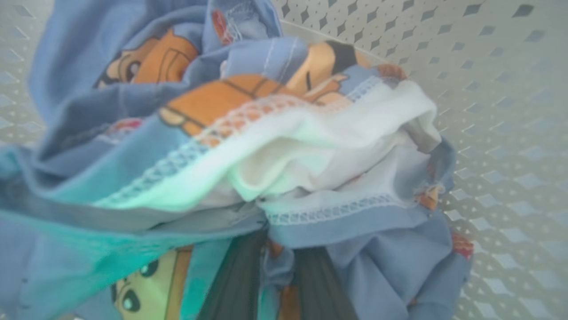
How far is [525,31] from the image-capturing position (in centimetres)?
7.1

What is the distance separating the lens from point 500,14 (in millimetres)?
75

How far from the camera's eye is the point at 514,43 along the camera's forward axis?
0.250 feet
